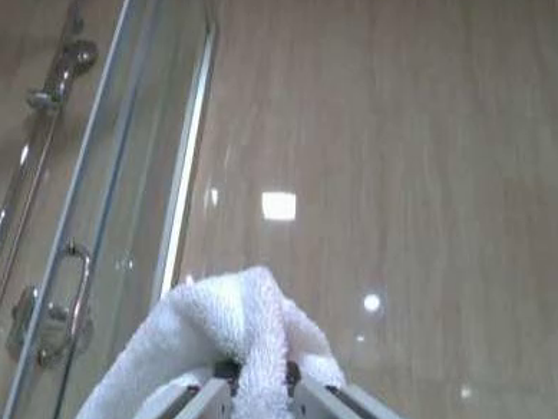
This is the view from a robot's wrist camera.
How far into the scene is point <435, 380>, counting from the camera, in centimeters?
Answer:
114.1 centimeters
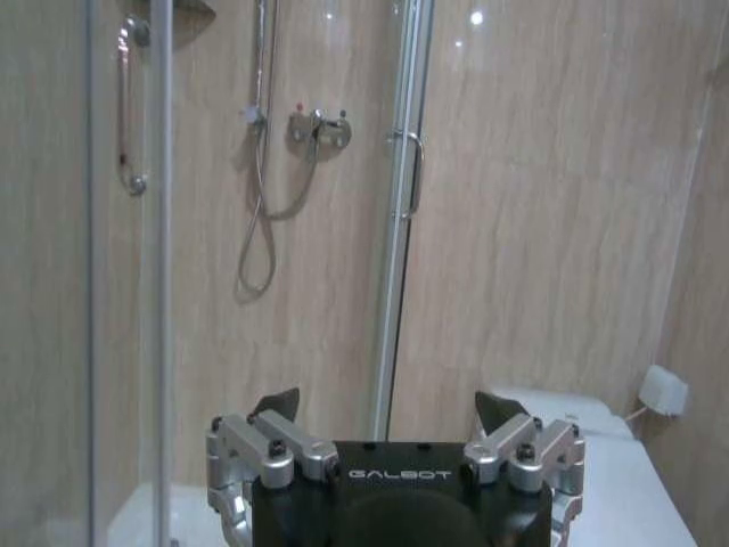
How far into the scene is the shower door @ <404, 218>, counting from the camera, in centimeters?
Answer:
93.1 centimeters
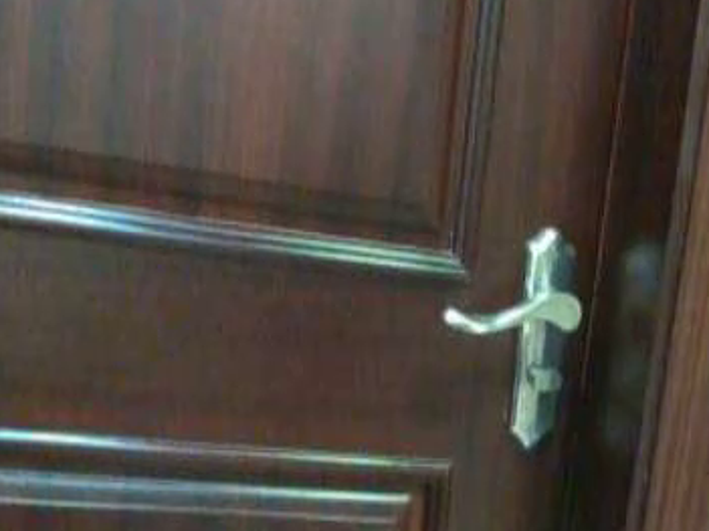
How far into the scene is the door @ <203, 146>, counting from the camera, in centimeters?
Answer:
55.7 centimeters
